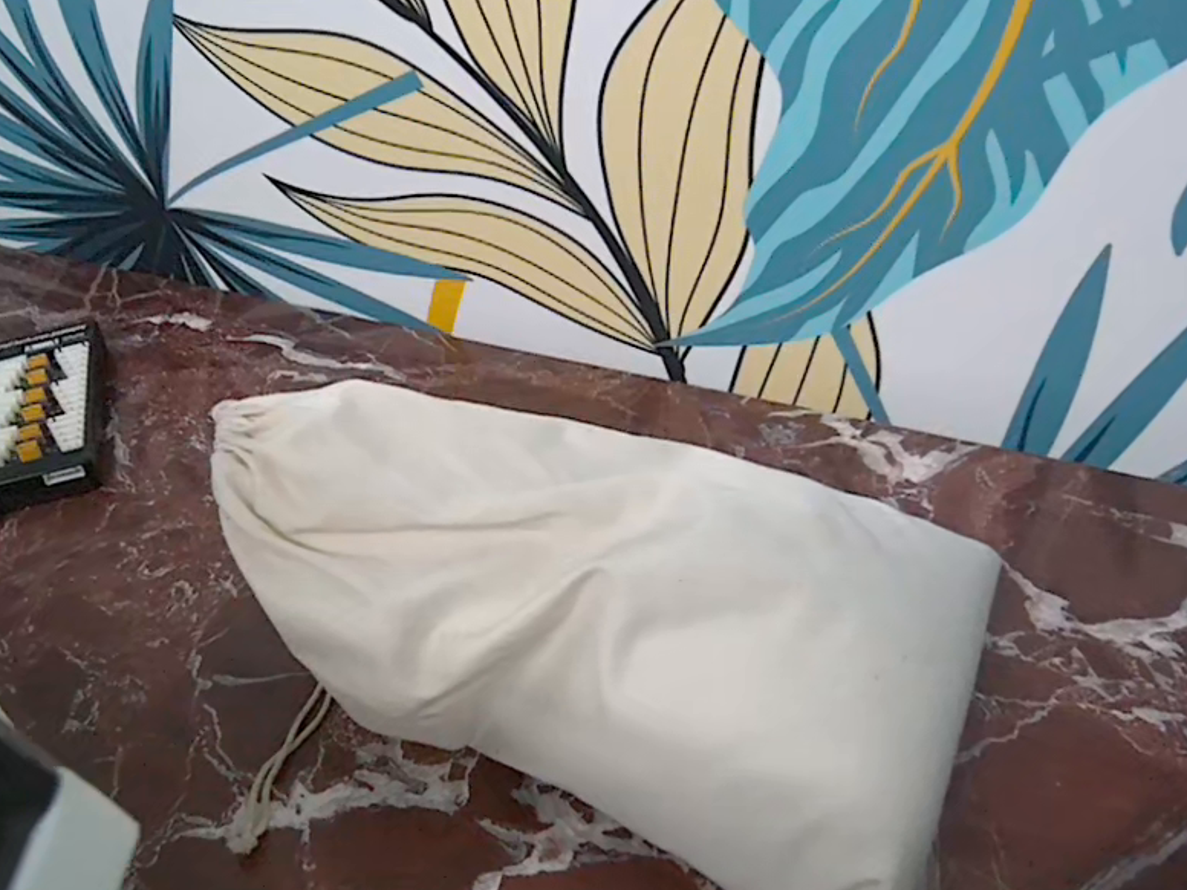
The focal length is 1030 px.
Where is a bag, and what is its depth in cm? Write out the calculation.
Pixel: (653, 620)
Edges: (214, 488), (946, 783)
Size in the image = √((946 - 214)² + (783 - 488)²) = 789 px
Real size ≈ 25.8 cm
Depth = focal length · real size / size in the image = 1030 · 25.8 / 789 = 33.7 cm
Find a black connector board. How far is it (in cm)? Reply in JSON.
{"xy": [42, 402], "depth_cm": 59.2}
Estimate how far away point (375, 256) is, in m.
0.63
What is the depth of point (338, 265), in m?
0.65
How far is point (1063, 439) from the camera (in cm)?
51.2
